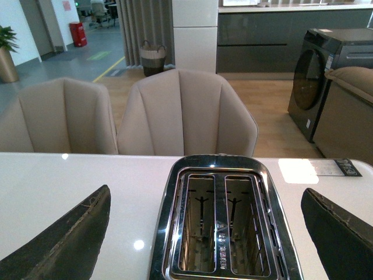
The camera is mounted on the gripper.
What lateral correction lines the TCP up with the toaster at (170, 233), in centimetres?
2.7 to the left
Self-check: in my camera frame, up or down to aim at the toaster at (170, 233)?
down
